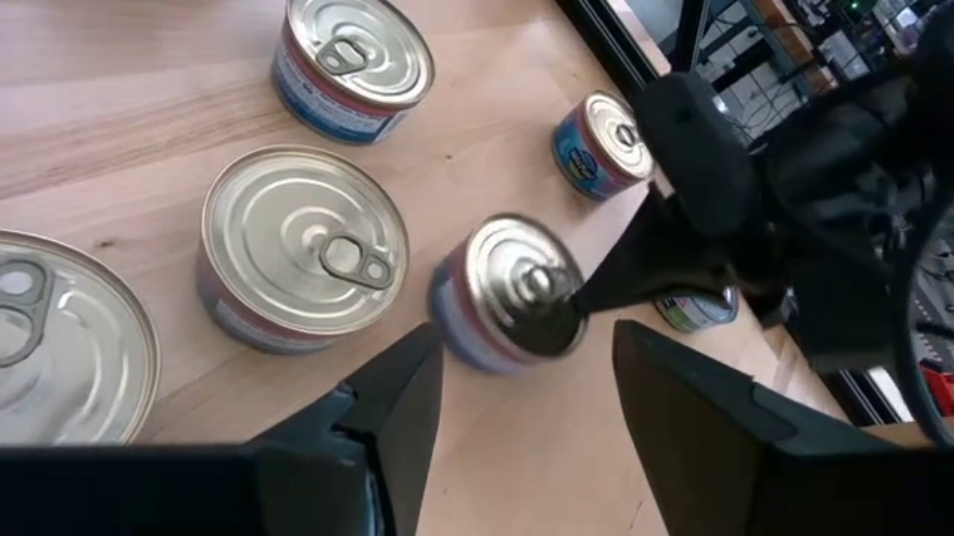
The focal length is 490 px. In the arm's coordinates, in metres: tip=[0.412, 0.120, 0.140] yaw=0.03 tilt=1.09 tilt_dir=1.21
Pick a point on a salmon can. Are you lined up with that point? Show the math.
Salmon can: pixel (303, 262)
Going straight down, the gripper lands at: (300, 461)
Error right in the image ~ -0.028 m
Error up in the image ~ 0.067 m
Image right, in the arm's axes = (cos(yaw), sin(yaw)) = (cos(0.03), sin(0.03)) = (1.000, 0.030)
Image up, in the arm's axes = (-sin(yaw), cos(yaw)) = (-0.030, 1.000)
Move = error right * image right + error up * image up = -0.028 * (1.000, 0.030) + 0.067 * (-0.030, 1.000) = (-0.030, 0.066) m
New position = tip + move = (0.412, 0.120) + (-0.030, 0.066) = (0.382, 0.186) m
Length of the move = sqrt((-0.030)**2 + 0.066**2) = 0.072 m
Lined up (within 0.02 m)? 0.072 >= 0.02, so no
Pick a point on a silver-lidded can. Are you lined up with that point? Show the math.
Silver-lidded can: pixel (509, 277)
Going straight down, the gripper lands at: (300, 461)
Error right in the image ~ 0.078 m
Error up in the image ~ 0.098 m
Image right, in the arm's axes = (cos(yaw), sin(yaw)) = (cos(0.03), sin(0.03)) = (1.000, 0.030)
Image up, in the arm's axes = (-sin(yaw), cos(yaw)) = (-0.030, 1.000)
Move = error right * image right + error up * image up = 0.078 * (1.000, 0.030) + 0.098 * (-0.030, 1.000) = (0.075, 0.100) m
New position = tip + move = (0.412, 0.120) + (0.075, 0.100) = (0.487, 0.220) m
Length of the move = sqrt(0.075**2 + 0.100**2) = 0.125 m
Lined up (within 0.02 m)? 0.125 >= 0.02, so no
